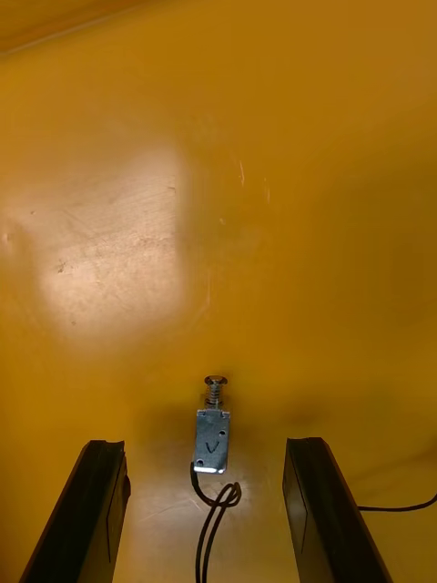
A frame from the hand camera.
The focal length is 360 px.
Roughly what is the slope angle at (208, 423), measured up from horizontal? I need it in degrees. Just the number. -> 3
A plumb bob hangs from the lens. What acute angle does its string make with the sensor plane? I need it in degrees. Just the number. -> 80
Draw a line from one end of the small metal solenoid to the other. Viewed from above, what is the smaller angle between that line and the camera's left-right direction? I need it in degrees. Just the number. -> 87
